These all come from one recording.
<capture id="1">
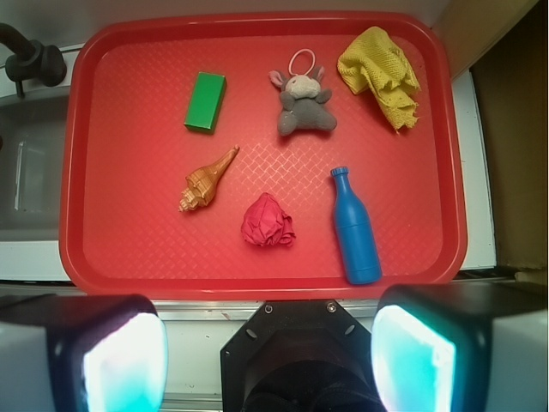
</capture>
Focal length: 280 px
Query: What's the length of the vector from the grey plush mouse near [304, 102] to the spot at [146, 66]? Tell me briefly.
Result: I'd say 19.5 cm.
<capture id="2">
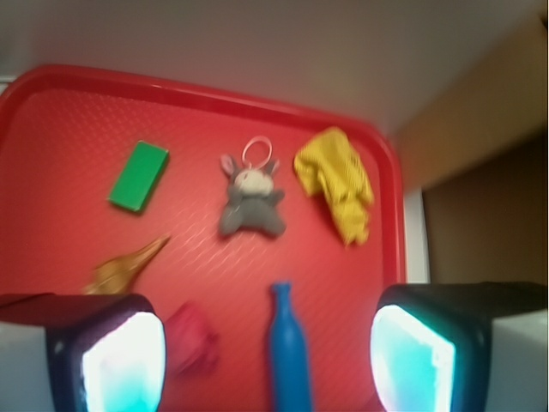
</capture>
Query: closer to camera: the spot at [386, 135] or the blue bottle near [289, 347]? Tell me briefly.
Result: It's the blue bottle near [289, 347].
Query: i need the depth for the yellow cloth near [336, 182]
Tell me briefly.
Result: 26.0 cm from the camera.
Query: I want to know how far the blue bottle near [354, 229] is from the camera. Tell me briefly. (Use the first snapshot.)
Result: It's roughly 26.5 cm from the lens.
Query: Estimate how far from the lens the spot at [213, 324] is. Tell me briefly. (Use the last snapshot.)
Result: Depth: 24.0 cm.
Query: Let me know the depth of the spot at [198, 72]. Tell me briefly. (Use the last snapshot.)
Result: 27.0 cm, roughly.
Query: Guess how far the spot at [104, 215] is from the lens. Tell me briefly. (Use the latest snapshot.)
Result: 24.8 cm or so.
